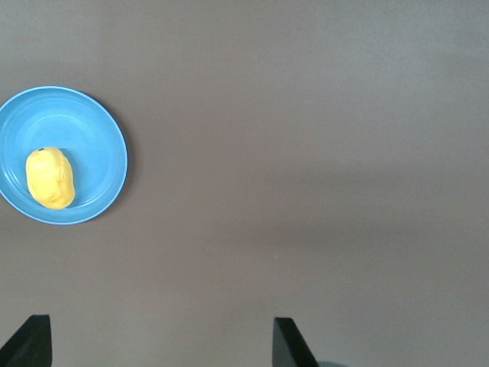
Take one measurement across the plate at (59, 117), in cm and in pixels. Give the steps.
Physical size ≈ 19.8 cm
Opposite edges: (56, 86), (56, 224)
Size in the image = 224 - 86 = 138 px
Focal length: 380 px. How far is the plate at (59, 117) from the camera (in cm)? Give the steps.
Depth = focal length * physical size / size in the image = 380 * 19.8 / 138 = 54.5 cm
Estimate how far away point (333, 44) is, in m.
0.518
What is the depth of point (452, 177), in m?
0.572
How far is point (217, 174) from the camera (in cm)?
56.3
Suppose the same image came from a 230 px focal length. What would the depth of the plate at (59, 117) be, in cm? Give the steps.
Depth = focal length * physical size / size in the image = 230 * 19.8 / 138 = 33.0 cm
